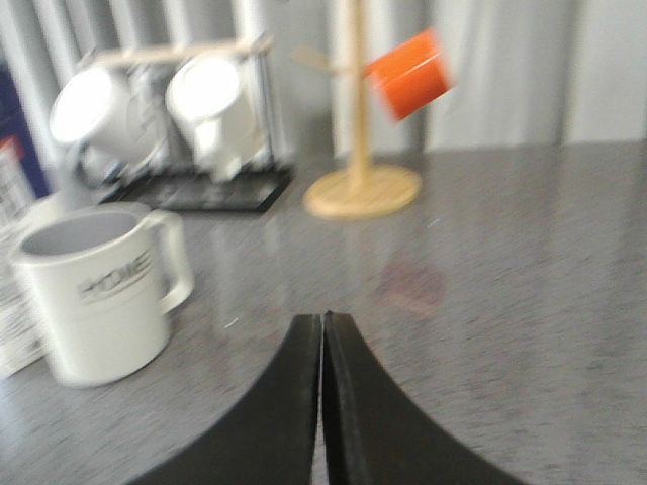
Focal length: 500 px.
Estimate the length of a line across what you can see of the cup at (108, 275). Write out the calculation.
Physical size ≈ 12.7 cm
Edge pixels: (85, 209), (141, 366)
Size in pixels = √((141 − 85)² + (366 − 209)²) = 167 px
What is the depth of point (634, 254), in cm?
42.3
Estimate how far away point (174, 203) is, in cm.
62.3
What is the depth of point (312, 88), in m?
0.758
